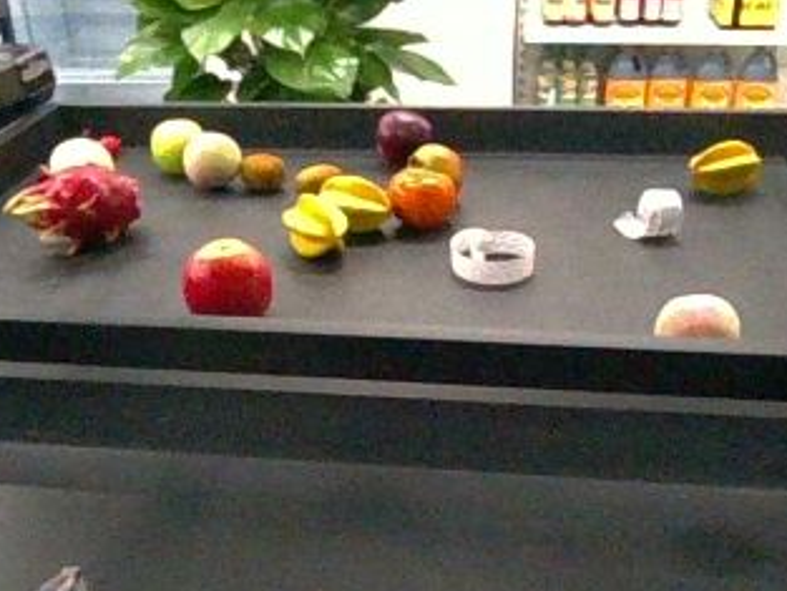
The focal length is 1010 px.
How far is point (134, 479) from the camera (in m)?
0.842
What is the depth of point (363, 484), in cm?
82.7
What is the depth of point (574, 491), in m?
0.809
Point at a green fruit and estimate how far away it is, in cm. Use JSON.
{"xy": [177, 132], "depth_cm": 159.7}
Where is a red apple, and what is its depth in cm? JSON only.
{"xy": [227, 270], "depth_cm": 109.3}
